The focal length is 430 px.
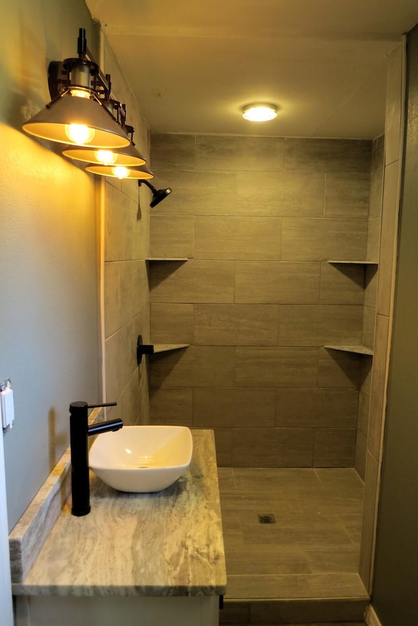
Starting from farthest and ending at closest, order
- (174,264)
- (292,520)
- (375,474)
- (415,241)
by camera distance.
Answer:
(174,264) > (292,520) > (375,474) > (415,241)

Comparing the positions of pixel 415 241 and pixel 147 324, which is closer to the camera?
pixel 415 241

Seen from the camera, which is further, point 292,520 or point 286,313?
point 286,313

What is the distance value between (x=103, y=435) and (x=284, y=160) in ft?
7.49

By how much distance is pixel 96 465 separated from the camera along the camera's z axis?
1283mm

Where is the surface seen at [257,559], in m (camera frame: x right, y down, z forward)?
(0.25, 1.26, 2.23)

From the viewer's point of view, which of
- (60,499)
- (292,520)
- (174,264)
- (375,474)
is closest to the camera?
(60,499)

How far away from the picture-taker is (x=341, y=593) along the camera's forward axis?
198cm

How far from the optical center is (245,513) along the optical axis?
2.67m

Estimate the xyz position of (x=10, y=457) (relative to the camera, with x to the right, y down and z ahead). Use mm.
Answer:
(-449, 327, 985)

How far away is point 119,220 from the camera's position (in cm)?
196

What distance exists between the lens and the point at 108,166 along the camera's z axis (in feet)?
4.44

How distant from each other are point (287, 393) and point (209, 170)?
5.56ft

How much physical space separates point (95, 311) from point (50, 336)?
436 millimetres

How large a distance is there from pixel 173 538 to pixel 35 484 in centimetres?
39

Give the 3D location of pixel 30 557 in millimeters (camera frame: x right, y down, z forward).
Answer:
(-424, 581, 1031)

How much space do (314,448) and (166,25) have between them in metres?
2.82

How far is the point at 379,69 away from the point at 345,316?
1.68 metres

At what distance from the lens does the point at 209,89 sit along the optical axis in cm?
216

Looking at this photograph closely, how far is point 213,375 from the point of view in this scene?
3.18 metres

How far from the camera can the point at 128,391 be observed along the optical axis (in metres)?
2.27

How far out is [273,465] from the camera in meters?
3.27

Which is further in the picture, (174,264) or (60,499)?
(174,264)
